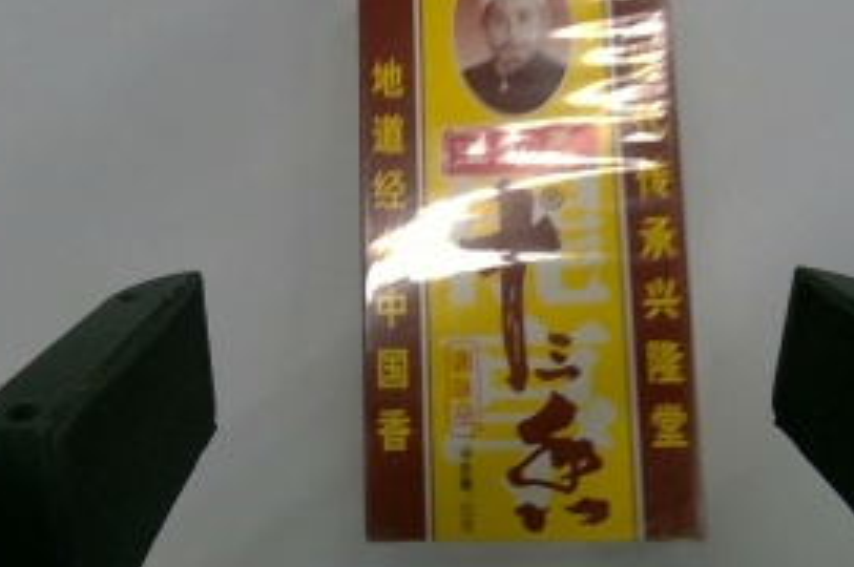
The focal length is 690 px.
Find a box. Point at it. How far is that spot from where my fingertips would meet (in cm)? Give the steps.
Where the fingertips would meet: at (481, 310), depth ≈ 11.4 cm
Box: at (530, 433), depth ≈ 11.9 cm
Ahead = object depth - fingertip depth = 11.9 - 11.4 = 0.5 cm
Right of the fingertips ≈ 0.9 cm
Down from the fingertips ≈ 2.2 cm
Distance = sqrt(ahead^2 + right^2 + down^2) = sqrt(0.5^2 + 0.9^2 + 2.2^2) = 2.4 cm
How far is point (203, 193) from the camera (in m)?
0.155
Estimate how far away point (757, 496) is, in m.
0.135
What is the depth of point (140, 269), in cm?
15.5
